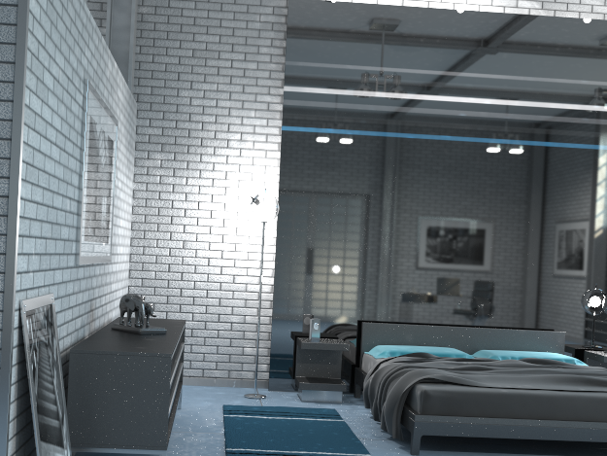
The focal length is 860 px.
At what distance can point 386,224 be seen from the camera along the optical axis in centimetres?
778

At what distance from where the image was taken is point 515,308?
788 cm

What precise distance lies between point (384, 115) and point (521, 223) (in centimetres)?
158

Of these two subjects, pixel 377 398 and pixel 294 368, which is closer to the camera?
pixel 377 398

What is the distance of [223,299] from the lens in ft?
25.4

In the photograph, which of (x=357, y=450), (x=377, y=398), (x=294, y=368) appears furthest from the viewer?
(x=294, y=368)

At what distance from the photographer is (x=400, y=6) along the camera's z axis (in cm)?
785

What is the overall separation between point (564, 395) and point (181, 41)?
4.50 m

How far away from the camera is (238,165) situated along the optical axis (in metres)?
7.81

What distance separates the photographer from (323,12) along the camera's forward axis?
7.77m

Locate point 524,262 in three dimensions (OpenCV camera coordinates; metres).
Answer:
(2.00, 0.31, 7.90)

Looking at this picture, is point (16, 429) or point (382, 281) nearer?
point (16, 429)

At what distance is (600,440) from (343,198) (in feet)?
10.4

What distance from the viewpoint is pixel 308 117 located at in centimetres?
773

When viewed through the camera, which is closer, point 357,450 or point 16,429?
point 16,429

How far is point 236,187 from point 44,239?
13.4 ft

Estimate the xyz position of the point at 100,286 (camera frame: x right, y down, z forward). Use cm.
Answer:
(-137, 39, 575)

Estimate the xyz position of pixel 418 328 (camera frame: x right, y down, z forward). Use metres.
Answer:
(1.01, 0.89, 7.63)

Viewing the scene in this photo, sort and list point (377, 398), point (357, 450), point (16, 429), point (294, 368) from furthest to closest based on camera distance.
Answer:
1. point (294, 368)
2. point (377, 398)
3. point (357, 450)
4. point (16, 429)

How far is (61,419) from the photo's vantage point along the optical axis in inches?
151

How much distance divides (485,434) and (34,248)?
3.16 meters

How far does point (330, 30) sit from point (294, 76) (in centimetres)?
52

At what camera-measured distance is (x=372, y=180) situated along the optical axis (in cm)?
778
